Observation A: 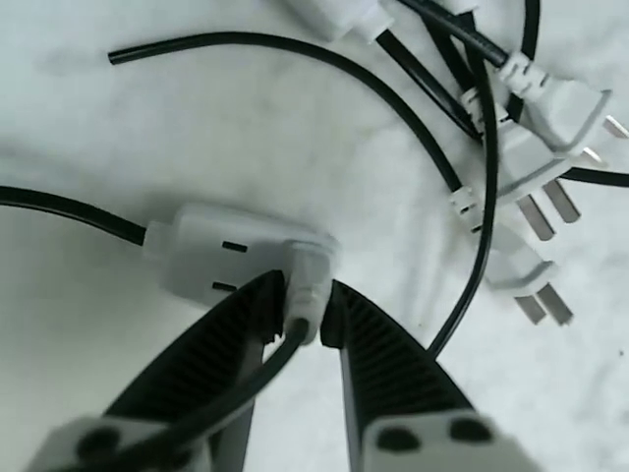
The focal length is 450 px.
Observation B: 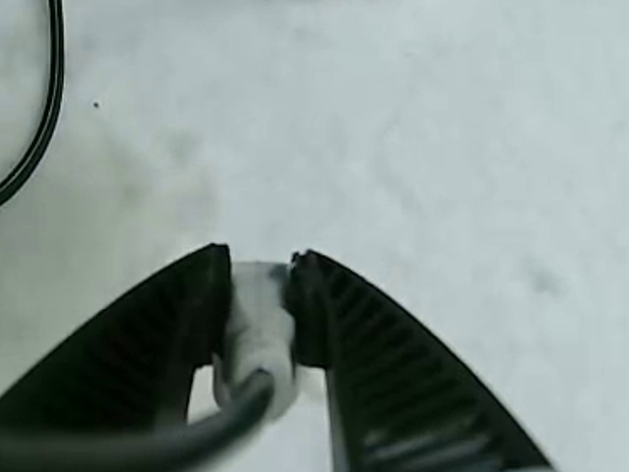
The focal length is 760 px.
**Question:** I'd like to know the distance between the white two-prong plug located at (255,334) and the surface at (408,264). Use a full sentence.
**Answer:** From the white two-prong plug located at (255,334) to the surface at (408,264) it is 0.108 m.

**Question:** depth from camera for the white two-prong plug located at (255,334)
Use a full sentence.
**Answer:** The range from the camera to the white two-prong plug located at (255,334) is 0.122 m.

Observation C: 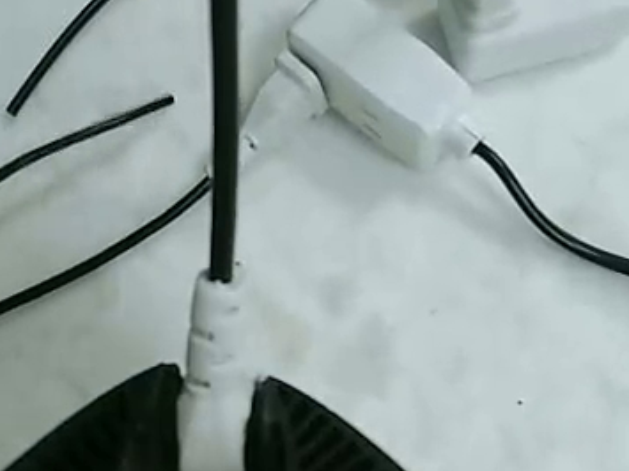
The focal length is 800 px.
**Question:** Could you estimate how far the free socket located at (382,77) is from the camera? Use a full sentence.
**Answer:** In camera coordinates, the free socket located at (382,77) has a depth of 0.204 m.

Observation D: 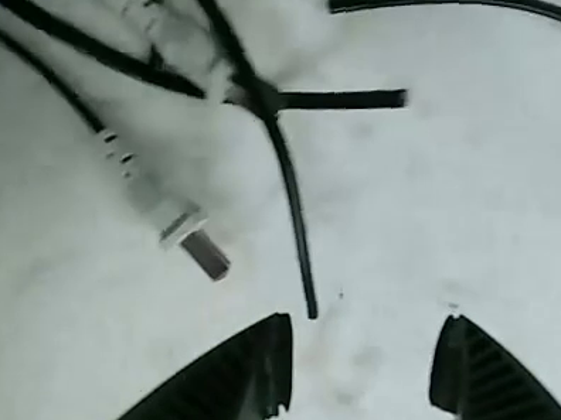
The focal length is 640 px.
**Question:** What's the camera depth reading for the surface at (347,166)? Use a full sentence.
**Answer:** The distance between the lens and the surface at (347,166) is 0.197 m.

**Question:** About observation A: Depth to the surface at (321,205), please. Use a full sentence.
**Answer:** The picture puts the surface at (321,205) at a depth of 0.135 m.

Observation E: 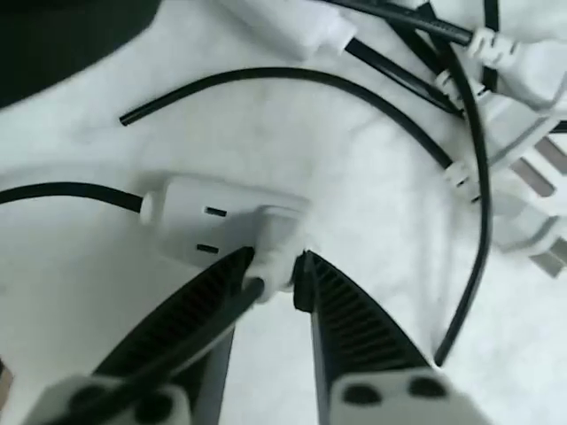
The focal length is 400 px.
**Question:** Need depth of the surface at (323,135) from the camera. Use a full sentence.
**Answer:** From the viewpoint of this photo, the surface at (323,135) is 0.146 m away.

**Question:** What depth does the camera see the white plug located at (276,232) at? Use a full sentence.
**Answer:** The distance between the camera and the white plug located at (276,232) comes out to 0.126 m.

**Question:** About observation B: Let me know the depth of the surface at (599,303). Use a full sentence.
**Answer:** The z-distance from the camera to the surface at (599,303) is 0.229 m.

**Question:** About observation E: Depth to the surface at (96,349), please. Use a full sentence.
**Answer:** From where the picture was taken, the surface at (96,349) is about 0.146 m away.

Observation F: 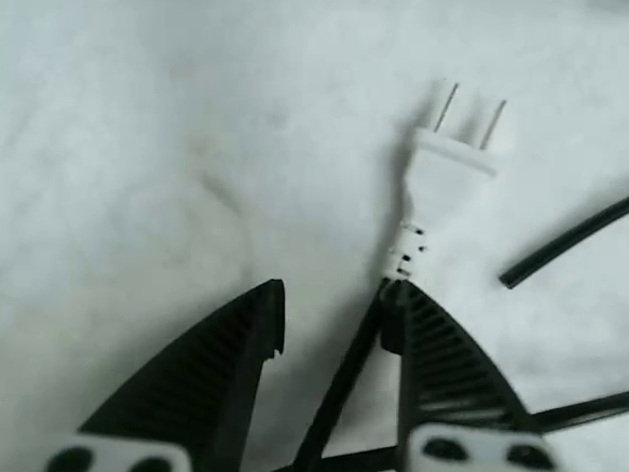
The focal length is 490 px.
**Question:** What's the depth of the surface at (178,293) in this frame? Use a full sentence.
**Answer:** The distance between the lens and the surface at (178,293) is 0.138 m.

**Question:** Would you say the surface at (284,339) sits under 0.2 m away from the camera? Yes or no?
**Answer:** yes

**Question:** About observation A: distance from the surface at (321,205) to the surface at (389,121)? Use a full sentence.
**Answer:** The straight-line distance between the surface at (321,205) and the surface at (389,121) is 0.032 m.

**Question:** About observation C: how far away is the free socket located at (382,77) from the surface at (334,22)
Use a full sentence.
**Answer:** The vector from the surface at (334,22) to the free socket located at (382,77) has a length of 0.020 m.

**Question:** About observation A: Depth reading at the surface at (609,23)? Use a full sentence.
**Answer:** From where the picture was taken, the surface at (609,23) is about 0.134 m away.

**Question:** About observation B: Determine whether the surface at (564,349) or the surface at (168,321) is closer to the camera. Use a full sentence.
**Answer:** Between the surface at (564,349) and the surface at (168,321), the one closer to the camera is the surface at (168,321).

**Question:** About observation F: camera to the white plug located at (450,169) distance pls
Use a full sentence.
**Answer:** The distance between the camera and the white plug located at (450,169) comes out to 0.134 m.

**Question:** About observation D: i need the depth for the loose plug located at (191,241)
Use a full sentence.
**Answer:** The picture puts the loose plug located at (191,241) at a depth of 0.199 m.

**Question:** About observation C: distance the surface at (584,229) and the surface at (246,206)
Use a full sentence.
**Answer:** Between the surface at (584,229) and the surface at (246,206), the distance is 0.088 m.

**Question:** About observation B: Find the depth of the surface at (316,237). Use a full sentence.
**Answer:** The distance between the camera and the surface at (316,237) comes out to 0.221 m.

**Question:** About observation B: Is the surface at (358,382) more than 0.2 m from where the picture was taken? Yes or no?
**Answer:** no

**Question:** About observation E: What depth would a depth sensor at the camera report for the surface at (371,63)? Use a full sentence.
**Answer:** Looking through the camera, the surface at (371,63) is about 0.141 m away.

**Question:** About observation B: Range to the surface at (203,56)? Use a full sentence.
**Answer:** Seen from the camera, the surface at (203,56) lies at a depth of 0.228 m.

